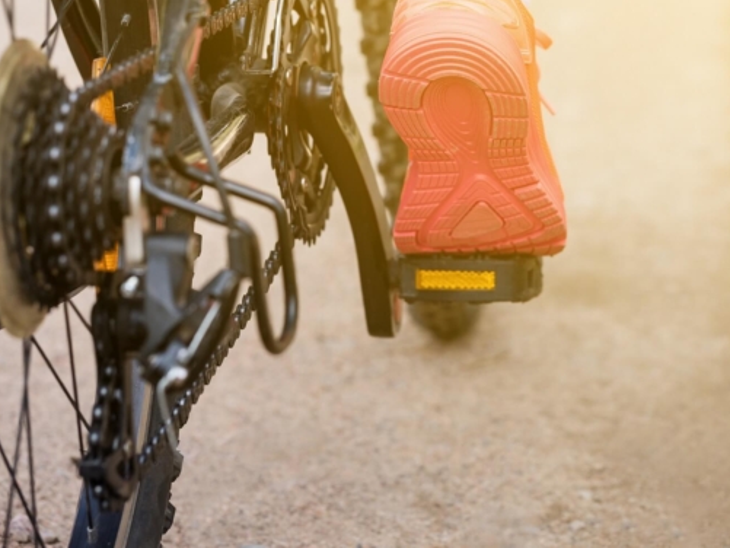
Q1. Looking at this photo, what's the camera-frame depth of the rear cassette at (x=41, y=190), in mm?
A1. 819 mm

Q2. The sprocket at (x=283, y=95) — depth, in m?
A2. 1.056 m

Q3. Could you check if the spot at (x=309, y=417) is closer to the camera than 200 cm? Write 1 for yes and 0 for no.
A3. 1

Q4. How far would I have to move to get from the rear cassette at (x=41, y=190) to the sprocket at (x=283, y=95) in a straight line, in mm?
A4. 256 mm

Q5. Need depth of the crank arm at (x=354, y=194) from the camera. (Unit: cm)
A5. 113.7 cm

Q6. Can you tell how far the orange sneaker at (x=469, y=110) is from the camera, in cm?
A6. 105.3 cm

